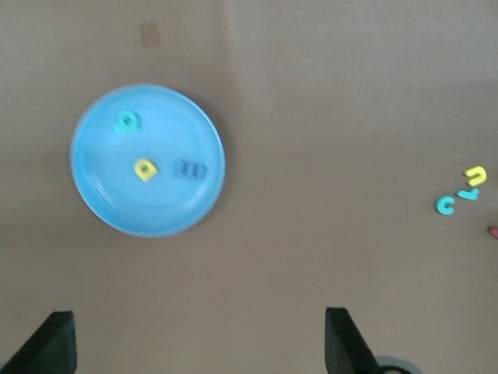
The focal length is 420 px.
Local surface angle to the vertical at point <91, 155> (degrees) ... 64
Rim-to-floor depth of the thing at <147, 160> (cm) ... 2.0
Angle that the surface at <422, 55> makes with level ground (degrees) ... 0
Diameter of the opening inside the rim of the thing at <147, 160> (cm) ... 18.8
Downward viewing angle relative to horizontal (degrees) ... 76
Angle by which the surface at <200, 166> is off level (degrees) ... 5
